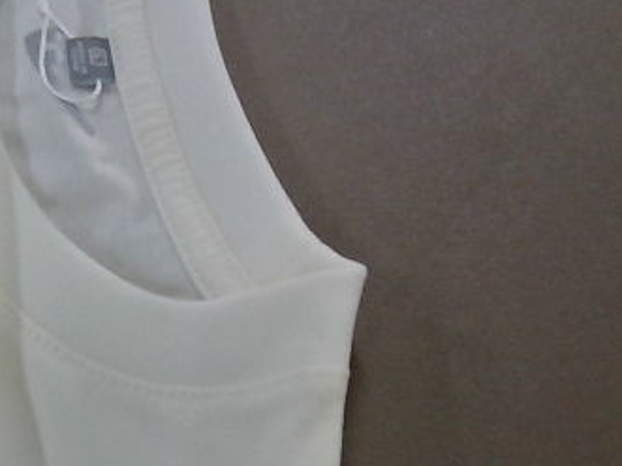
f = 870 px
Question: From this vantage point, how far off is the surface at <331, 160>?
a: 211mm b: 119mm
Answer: a

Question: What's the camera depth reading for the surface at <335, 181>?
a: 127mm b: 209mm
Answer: b

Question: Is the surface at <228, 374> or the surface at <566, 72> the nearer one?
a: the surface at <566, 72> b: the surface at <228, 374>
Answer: b

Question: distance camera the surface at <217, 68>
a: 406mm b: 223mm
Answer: b

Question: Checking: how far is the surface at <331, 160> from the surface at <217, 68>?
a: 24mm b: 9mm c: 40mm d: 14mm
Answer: c

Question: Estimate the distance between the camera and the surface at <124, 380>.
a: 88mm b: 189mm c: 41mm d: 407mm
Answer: b

